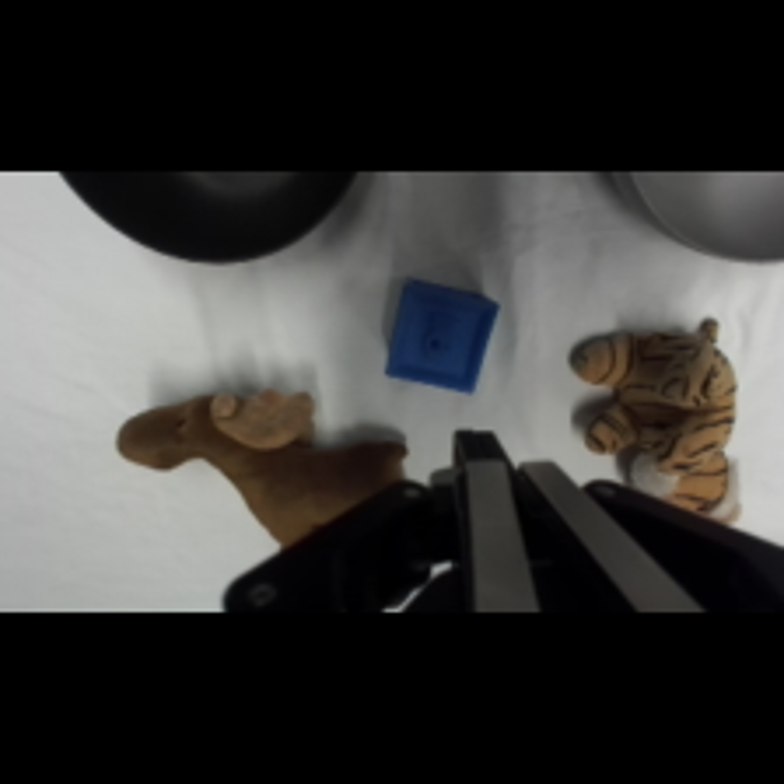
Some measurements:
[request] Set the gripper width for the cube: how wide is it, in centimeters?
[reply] 5.6 cm
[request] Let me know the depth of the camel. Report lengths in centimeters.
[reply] 26.3 cm
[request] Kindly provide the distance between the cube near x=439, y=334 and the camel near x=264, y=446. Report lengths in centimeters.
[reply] 12.8 cm
